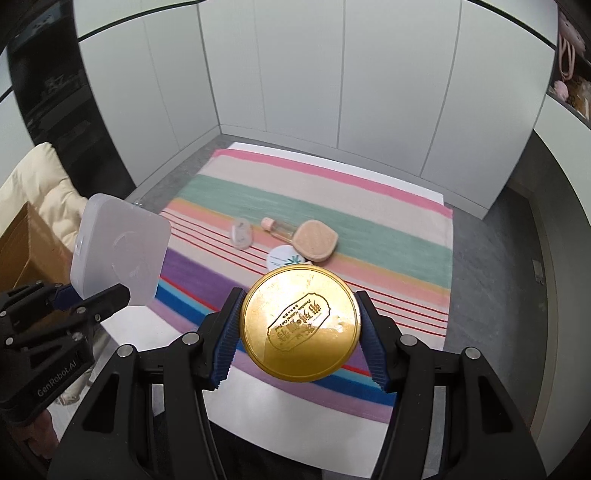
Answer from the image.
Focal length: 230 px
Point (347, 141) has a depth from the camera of 113.6 cm.
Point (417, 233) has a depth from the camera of 38.4 cm.
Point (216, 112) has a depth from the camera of 141.0 cm.
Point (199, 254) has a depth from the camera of 37.4 cm.
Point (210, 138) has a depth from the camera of 148.9 cm.
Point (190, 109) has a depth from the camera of 120.5 cm.
